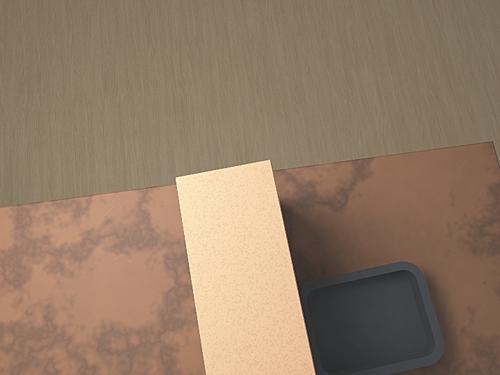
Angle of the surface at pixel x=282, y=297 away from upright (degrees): 90
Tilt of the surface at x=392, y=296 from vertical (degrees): 90
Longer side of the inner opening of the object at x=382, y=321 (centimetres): 12
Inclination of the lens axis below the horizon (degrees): 76
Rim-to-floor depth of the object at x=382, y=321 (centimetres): 2
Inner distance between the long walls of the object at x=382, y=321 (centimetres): 9
